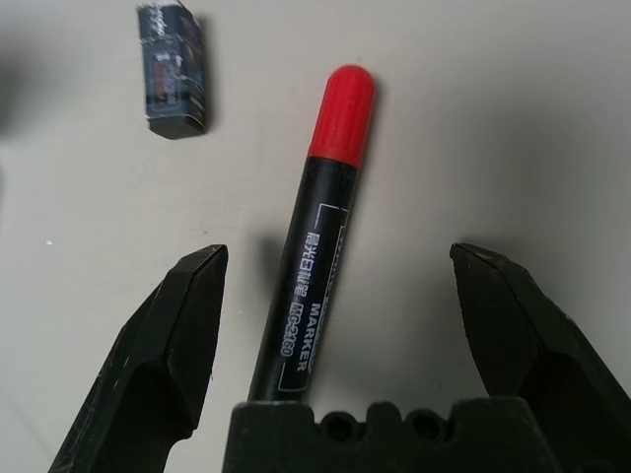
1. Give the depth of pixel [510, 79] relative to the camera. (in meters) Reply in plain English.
The camera sees pixel [510, 79] at a depth of 0.122m.
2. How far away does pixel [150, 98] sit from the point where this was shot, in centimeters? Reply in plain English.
Pixel [150, 98] has a depth from the camera of 13.1cm.
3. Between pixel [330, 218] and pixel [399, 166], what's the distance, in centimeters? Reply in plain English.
A string stretched from pixel [330, 218] to pixel [399, 166] would measure 3.0cm.
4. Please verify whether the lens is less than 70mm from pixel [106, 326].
No.
